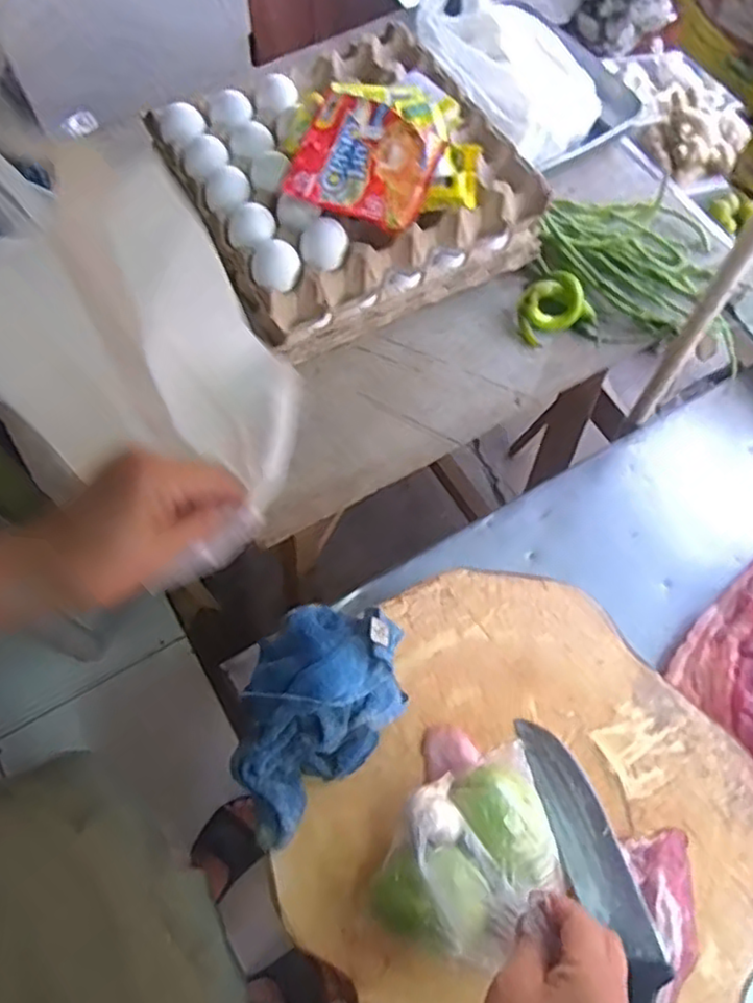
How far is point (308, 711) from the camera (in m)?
0.57
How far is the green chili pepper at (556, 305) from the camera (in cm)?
73.4
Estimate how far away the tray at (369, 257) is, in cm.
70.6
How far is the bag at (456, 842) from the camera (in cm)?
54.0
